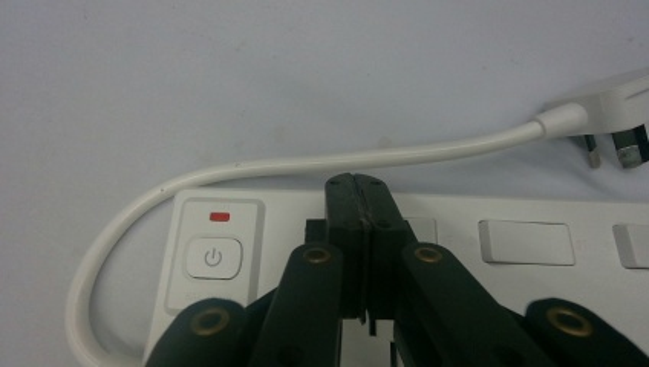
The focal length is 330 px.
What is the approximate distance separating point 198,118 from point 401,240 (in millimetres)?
120

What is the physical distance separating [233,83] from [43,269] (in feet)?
0.37

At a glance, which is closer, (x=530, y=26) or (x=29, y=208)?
(x=29, y=208)

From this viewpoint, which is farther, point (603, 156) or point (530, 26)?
point (530, 26)

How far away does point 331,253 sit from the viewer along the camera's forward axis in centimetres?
7.1

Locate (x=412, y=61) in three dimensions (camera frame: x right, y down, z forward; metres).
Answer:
(0.044, -0.060, 0.164)

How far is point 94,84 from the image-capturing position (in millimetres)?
164

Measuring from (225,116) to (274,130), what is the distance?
0.03m

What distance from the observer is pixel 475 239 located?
0.11 m

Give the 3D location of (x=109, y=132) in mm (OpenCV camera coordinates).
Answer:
(-100, -24, 155)

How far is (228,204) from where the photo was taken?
114mm

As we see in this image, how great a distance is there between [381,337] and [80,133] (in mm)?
159

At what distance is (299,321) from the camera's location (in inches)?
2.12

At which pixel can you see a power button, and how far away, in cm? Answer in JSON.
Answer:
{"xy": [213, 257], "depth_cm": 10.8}

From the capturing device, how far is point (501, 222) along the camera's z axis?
110mm

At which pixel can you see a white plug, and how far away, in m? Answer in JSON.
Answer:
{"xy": [611, 115], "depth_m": 0.118}

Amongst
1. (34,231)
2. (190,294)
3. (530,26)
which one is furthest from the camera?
(530,26)

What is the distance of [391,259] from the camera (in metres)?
0.07

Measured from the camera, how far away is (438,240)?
11.0cm
